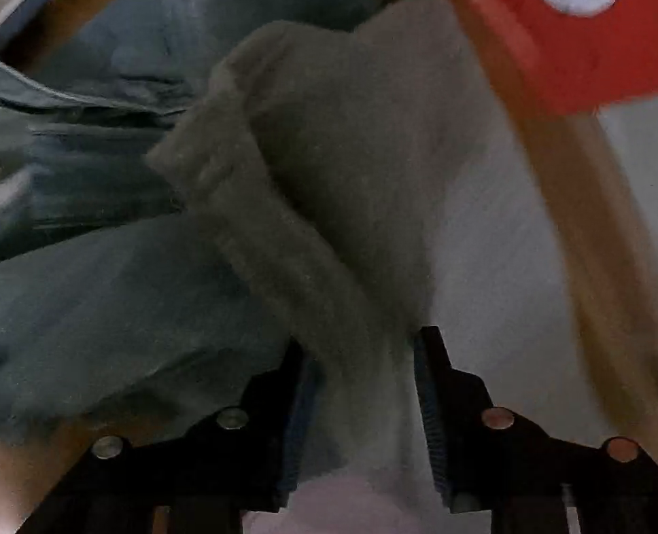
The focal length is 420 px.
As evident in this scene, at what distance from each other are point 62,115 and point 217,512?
16.8cm

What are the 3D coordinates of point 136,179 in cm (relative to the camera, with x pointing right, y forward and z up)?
(-7.9, 15.6, 3.4)

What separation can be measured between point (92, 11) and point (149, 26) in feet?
0.17

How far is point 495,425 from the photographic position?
78 millimetres

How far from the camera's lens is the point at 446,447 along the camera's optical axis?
0.08 m

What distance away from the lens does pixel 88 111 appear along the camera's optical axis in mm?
151

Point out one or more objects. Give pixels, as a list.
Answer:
- crumpled teal-grey garment (99, 291)
- grey fleece garment (344, 128)

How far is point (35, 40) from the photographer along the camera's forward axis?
15.4 centimetres

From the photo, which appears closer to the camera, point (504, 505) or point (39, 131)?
point (504, 505)

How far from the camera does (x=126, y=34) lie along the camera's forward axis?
16.0 cm

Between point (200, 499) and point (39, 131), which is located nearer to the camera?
point (200, 499)

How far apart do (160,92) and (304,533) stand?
0.873 ft

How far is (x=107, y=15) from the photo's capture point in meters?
0.16

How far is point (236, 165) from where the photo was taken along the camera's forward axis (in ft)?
0.36

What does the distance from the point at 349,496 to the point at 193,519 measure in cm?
21.9

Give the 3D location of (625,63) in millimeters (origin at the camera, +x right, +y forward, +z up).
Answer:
(140, 144, 95)

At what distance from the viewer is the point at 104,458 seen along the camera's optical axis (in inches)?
2.70
